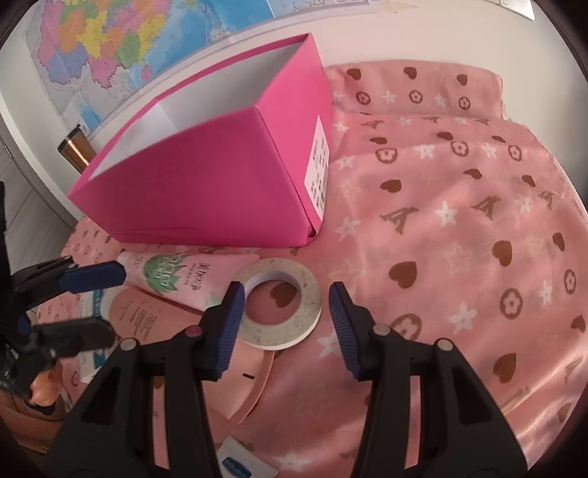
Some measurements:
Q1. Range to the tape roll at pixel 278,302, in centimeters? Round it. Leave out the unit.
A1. 14

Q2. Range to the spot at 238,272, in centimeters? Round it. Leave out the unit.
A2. 15

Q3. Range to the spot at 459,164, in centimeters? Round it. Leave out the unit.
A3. 15

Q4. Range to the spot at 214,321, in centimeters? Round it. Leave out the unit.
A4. 8

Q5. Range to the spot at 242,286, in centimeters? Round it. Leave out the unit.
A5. 11

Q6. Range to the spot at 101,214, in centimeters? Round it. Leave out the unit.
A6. 19

